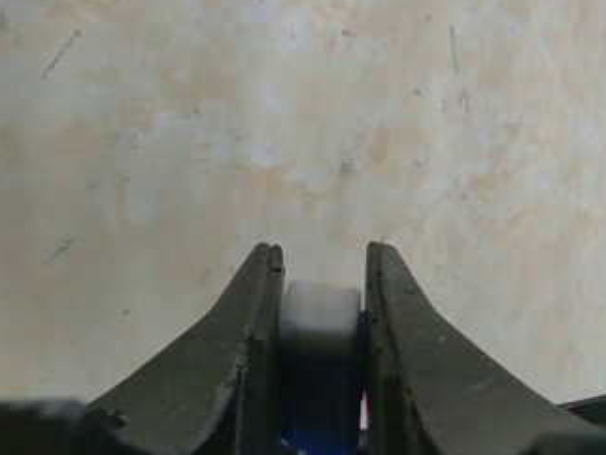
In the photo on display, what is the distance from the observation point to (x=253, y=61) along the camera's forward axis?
11.35 inches

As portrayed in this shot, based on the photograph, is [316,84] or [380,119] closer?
[316,84]

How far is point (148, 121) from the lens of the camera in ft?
0.839

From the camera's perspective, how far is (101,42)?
23.7cm

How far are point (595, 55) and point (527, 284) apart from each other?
0.172 metres

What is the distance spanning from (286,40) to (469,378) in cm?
23.0

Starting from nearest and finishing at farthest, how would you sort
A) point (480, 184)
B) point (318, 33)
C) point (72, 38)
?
point (72, 38), point (318, 33), point (480, 184)

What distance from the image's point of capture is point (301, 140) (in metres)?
0.316

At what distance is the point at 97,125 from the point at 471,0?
0.235 meters

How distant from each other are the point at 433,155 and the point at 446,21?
0.066 metres

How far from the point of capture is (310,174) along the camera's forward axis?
1.063ft

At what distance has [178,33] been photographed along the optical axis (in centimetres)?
26.0

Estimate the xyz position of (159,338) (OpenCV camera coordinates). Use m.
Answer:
(-0.047, 0.036, 0.276)

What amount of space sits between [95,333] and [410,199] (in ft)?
0.593

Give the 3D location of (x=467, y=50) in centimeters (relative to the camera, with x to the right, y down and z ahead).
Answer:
(8.4, -9.1, 41.0)

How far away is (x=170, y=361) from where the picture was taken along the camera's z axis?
0.305 feet

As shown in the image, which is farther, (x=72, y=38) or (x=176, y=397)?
(x=72, y=38)

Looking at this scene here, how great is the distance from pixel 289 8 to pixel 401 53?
8.0cm

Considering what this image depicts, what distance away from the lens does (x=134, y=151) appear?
0.254m

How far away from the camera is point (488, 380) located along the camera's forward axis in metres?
0.087

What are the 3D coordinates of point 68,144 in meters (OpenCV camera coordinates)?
(-0.067, -0.024, 0.235)

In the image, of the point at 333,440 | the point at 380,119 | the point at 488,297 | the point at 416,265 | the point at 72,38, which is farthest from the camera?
the point at 488,297

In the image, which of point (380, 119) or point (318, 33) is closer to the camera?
point (318, 33)
